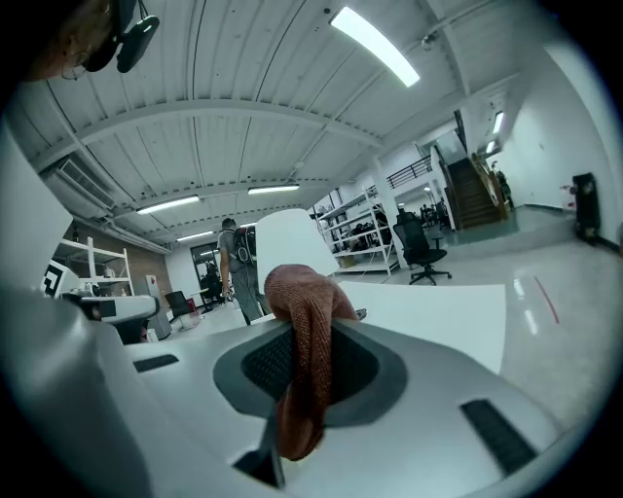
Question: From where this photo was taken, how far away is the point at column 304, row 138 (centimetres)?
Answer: Estimated at 228.8 centimetres.

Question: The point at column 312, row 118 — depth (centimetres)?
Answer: Roughly 170.9 centimetres from the viewpoint.

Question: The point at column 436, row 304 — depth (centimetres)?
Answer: Roughly 33.9 centimetres from the viewpoint.

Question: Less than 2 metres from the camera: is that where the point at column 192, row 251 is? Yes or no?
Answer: no

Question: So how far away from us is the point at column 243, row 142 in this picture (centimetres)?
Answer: 193.9 centimetres from the camera.

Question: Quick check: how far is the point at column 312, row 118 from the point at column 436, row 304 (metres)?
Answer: I'd say 2.441 metres.

